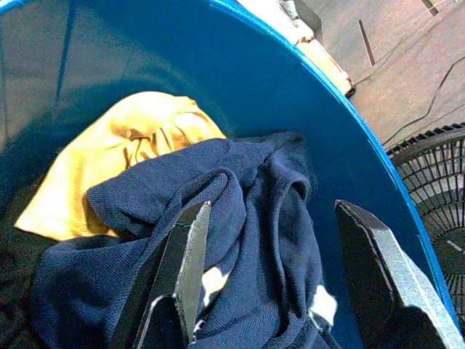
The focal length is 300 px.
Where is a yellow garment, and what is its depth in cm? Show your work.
Pixel: (149, 125)
Edges: (40, 234), (192, 100)
Span in the image = √((192 − 40)² + (234 − 100)²) = 203 px
Physical span ≈ 15.5 cm
Depth = focal length × physical span ÷ span in the image = 300 × 15.5 ÷ 203 = 22.9 cm
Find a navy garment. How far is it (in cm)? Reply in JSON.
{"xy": [252, 178], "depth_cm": 25.3}
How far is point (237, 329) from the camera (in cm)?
17.4
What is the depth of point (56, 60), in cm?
16.4
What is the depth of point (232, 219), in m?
0.203
